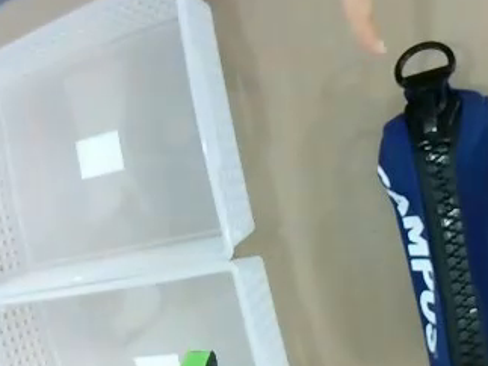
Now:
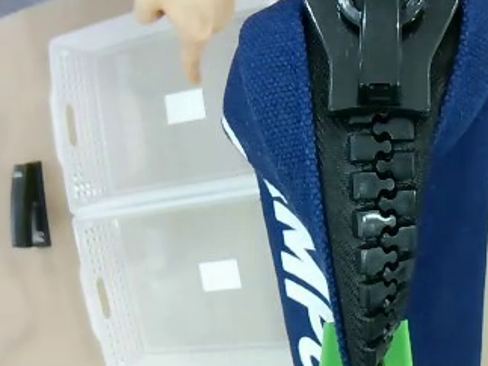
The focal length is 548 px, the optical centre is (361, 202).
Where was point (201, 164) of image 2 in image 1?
[124, 231]
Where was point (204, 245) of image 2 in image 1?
[138, 335]
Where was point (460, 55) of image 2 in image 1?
moved
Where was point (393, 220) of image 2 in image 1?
moved
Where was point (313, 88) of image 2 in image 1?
moved
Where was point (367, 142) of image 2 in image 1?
moved
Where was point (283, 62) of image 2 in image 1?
moved
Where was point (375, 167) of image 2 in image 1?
moved
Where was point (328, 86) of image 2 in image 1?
moved
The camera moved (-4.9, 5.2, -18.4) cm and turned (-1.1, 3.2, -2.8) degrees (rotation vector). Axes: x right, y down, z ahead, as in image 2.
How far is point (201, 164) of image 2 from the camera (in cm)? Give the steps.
Match in image 1: (124, 231)
Lens distortion: too large to triangulate
Estimated depth ≈ 63.2 cm
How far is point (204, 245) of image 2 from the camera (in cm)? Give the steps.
Match in image 1: (138, 335)
Lens distortion: too large to triangulate
Estimated depth ≈ 64.5 cm
